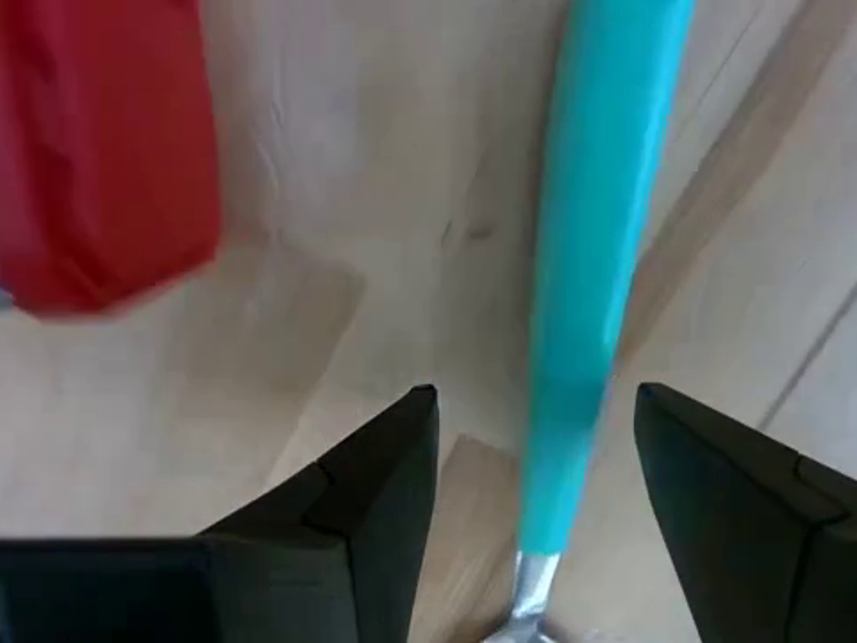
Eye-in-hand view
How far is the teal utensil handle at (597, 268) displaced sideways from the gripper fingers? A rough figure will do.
Right by 7 millimeters.
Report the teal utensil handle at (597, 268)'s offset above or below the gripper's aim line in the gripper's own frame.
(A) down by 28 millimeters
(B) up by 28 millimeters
(B) up by 28 millimeters
